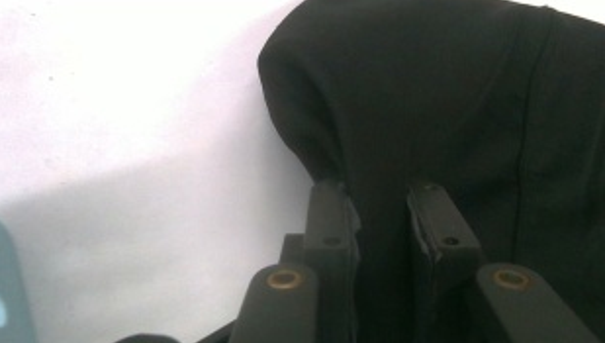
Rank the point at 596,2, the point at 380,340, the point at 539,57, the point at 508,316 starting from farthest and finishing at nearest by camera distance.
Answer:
the point at 596,2, the point at 539,57, the point at 380,340, the point at 508,316

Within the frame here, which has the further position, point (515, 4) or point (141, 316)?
point (515, 4)

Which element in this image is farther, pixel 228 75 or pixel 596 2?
pixel 596 2

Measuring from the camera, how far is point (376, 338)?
9.3 cm

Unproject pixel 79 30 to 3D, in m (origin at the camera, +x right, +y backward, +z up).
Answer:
(-0.082, -0.164, 0.052)

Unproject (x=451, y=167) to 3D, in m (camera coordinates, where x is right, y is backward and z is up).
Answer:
(0.056, -0.156, 0.001)

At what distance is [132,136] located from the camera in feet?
0.504

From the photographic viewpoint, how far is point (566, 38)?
0.183 meters

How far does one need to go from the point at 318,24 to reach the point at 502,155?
0.087m

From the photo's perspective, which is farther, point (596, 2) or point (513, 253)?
point (596, 2)

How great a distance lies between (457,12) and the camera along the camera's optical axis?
0.178m

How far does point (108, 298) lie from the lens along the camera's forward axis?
0.444ft

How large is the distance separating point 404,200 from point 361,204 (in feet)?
0.039

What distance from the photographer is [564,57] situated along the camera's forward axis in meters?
0.180

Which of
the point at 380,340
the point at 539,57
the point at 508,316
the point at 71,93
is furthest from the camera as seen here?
the point at 539,57

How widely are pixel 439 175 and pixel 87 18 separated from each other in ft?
0.470

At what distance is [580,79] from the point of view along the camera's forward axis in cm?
17.8

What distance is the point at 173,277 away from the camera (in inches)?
5.51

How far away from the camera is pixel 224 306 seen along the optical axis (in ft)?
0.457

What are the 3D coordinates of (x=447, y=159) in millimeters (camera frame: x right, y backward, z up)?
(54, -156, 4)

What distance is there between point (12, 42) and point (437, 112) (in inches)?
6.12

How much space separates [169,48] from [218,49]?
0.059 ft

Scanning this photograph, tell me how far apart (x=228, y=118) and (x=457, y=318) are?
11.2 cm
